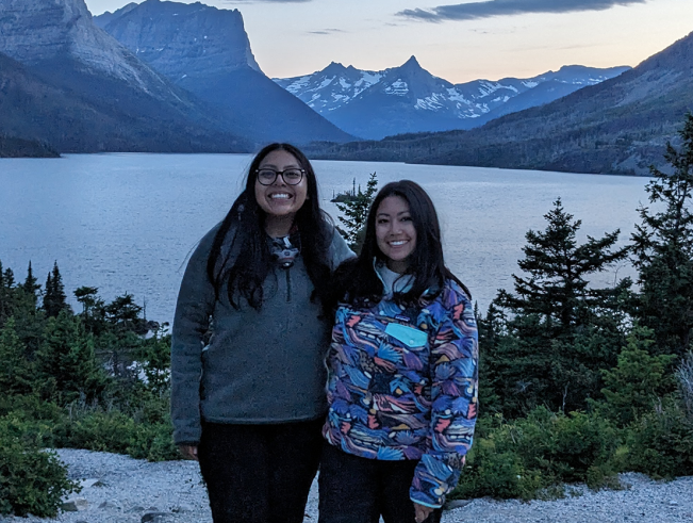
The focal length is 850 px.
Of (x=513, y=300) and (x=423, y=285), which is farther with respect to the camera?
(x=513, y=300)

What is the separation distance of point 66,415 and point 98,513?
8.04m

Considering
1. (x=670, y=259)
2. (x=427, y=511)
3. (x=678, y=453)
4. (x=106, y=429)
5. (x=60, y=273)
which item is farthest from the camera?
(x=60, y=273)

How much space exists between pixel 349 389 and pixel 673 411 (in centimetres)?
682

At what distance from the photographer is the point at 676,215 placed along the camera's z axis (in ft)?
90.7

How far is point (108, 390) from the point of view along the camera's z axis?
2000 cm

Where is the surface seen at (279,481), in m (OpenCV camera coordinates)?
(-0.27, 0.88, 3.39)

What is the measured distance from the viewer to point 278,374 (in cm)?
329

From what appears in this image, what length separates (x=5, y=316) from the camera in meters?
44.3

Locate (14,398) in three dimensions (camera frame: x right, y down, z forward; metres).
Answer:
(-7.09, 2.94, 18.15)

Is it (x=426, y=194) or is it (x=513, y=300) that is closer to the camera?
(x=426, y=194)

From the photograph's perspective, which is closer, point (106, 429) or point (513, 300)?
point (106, 429)

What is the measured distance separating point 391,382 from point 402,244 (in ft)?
1.77

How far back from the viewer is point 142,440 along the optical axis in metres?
11.0

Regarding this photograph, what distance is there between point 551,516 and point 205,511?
316 centimetres

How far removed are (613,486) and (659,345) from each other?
538 inches

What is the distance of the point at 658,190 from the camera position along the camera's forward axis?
2899 cm

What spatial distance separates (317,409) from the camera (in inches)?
132

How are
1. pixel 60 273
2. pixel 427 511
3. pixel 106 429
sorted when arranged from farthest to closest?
1. pixel 60 273
2. pixel 106 429
3. pixel 427 511

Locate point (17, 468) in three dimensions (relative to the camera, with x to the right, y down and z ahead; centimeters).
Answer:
(-272, 171, 700)

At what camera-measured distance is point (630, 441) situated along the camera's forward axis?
355 inches

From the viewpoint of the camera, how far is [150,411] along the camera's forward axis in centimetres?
1431

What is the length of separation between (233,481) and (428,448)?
0.78 m
